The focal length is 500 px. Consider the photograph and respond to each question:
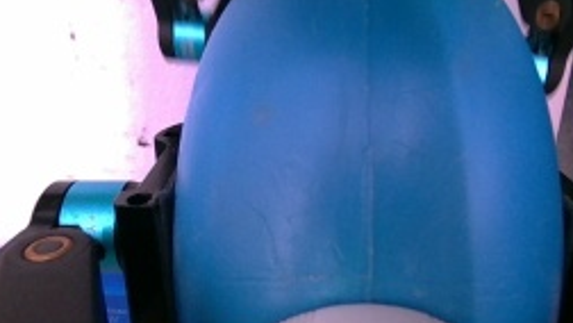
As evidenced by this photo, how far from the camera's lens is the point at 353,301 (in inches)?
2.63

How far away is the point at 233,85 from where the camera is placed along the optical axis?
0.07 metres

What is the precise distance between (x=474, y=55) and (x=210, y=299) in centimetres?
5.3

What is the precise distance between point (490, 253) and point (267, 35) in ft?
0.15

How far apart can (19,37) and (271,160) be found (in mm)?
286

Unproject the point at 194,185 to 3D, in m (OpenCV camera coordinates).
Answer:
(-0.014, 0.004, 0.075)

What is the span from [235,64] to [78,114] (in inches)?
10.49

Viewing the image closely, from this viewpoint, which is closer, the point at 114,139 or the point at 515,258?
the point at 515,258

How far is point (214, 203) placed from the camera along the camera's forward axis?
73 millimetres

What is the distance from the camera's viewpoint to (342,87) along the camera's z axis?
0.233 ft

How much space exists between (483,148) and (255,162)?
1.27 inches

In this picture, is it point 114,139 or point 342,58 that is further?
point 114,139

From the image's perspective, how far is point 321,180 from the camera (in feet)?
0.23

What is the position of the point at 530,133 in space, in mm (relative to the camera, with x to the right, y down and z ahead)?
(36, -4, 73)

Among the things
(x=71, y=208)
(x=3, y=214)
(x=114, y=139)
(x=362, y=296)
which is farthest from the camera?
(x=3, y=214)

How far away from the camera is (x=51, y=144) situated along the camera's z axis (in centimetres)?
32.2

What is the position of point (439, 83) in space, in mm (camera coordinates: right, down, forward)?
(22, -11, 71)

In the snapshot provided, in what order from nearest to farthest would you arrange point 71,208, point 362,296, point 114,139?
point 362,296 → point 71,208 → point 114,139

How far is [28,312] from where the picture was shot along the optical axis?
62 mm

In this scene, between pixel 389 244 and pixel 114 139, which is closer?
pixel 389 244

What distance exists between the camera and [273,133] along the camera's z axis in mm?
71

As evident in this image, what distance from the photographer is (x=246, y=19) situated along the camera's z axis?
8.0 centimetres

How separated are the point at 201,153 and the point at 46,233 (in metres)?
0.03
